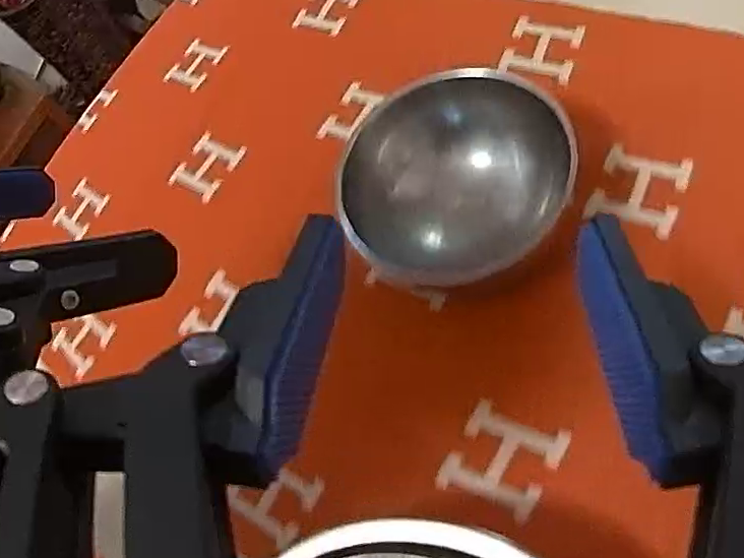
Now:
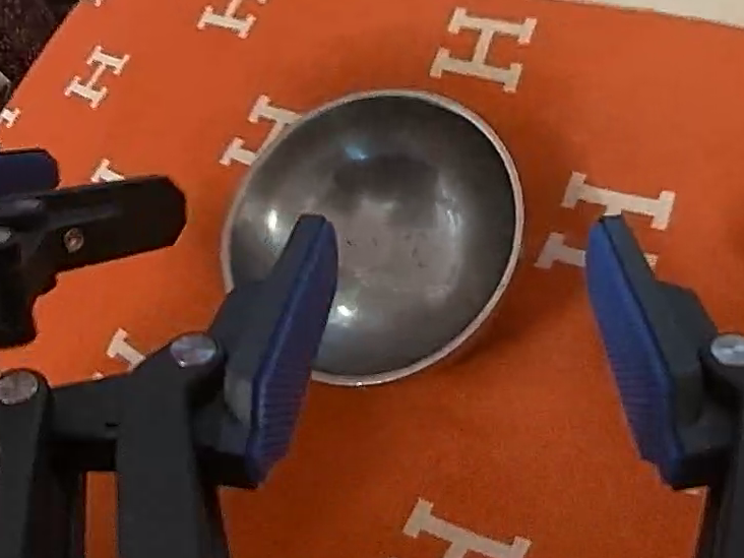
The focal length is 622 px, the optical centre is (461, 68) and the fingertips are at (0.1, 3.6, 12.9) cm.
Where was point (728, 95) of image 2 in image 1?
[739, 88]
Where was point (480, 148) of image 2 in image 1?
[542, 118]
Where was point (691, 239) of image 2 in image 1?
[705, 198]
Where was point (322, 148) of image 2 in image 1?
[412, 117]
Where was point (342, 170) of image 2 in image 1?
[430, 132]
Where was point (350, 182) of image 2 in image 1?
[436, 141]
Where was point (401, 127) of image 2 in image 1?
[478, 101]
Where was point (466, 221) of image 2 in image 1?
[529, 171]
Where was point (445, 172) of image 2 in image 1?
[514, 133]
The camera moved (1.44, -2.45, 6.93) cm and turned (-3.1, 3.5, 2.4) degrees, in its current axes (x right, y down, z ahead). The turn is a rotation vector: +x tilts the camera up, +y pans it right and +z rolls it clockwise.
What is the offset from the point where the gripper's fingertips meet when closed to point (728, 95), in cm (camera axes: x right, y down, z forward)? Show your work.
Match in image 1: (739, 88)
Lens distortion: large, but it mostly cancels out here
Corrected for the turn = (739, 88) rotated by (3.1, -3.5, -2.4) degrees = (695, 44)
Disparity in y = 44 - 95 = -51 px
Pixels from centre = 44 - 68 = -24 px
Depth = (focal length * move down - pixels from centre * move ahead) / disparity = (622 * (-2.45) - (-24) * 6.93) / (-51) = (-1523.9 - (-166.32)) / (-51) = -1357.58 / (-51) = 26.6 cm
Right of the camera ≈ 12.2 cm
Down from the camera ≈ 1.2 cm
Offset = (right, down, depth) - fingertips = (12.2, 1.2, 26.6) - (0.1, 3.6, 12.9) = (12.1, -2.4, 13.7) cm
Is that point where the fingertips would close? no
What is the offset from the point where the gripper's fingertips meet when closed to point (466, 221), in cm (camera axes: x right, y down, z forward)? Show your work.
Match in image 1: (529, 171)
Lens distortion: small
Corrected for the turn = (529, 171) rotated by (3.1, -3.5, -2.4) degrees = (494, 134)
Disparity in y = 134 - 221 = -87 px
Pixels from centre = 134 - 68 = 66 px
Depth = (focal length * move down - pixels from centre * move ahead) / disparity = (622 * (-2.45) - 66 * 6.93) / (-87) = (-1523.9 - 457.38) / (-87) = -1981.28 / (-87) = 22.8 cm
Right of the camera = (x - centre x) * depth / focal length = (466 - 461) * 22.8 / 622 = 0.2 cm
Down from the camera = (y - centre y) * depth / focal length = (221 - 68) * 22.8 / 622 = 5.6 cm
Offset = (right, down, depth) - fingertips = (0.2, 5.6, 22.8) - (0.1, 3.6, 12.9) = (0.1, 2.0, 9.9) cm
Is that point where the fingertips would close? no
